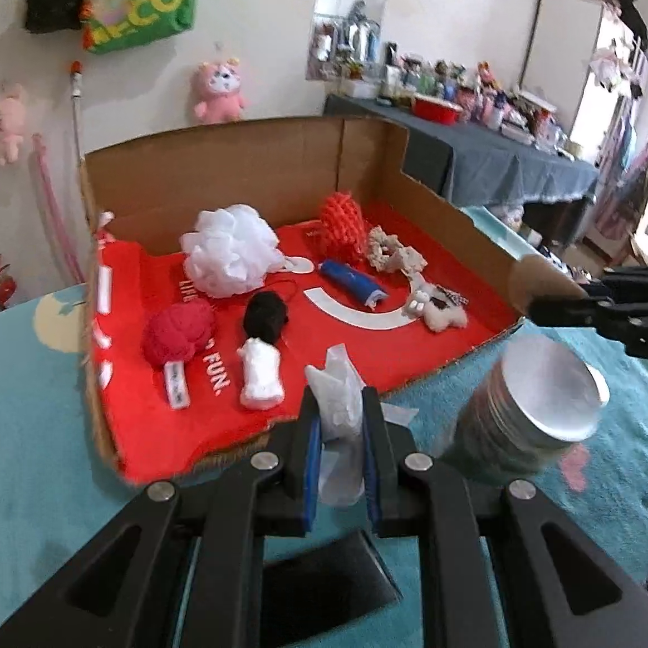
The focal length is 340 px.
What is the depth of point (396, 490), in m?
0.072
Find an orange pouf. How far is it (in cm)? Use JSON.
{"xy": [343, 229], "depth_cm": 35.1}
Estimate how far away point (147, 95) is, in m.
0.829
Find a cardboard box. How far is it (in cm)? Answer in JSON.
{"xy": [281, 166], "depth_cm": 35.7}
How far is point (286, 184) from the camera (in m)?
0.376
